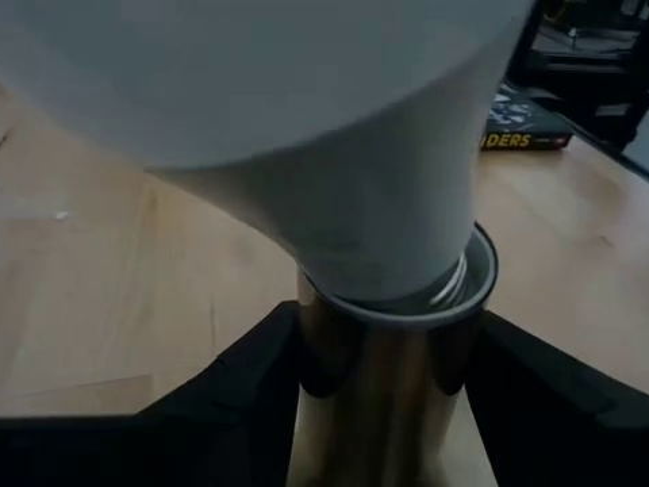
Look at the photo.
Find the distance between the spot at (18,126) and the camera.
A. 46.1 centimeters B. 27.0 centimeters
B
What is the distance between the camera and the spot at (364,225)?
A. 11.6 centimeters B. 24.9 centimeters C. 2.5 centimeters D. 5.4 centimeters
D
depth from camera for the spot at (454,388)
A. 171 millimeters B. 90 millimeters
B
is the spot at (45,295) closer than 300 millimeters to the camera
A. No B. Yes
B
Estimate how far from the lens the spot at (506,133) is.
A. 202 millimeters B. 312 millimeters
B
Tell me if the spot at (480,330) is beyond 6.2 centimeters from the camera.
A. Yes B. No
A
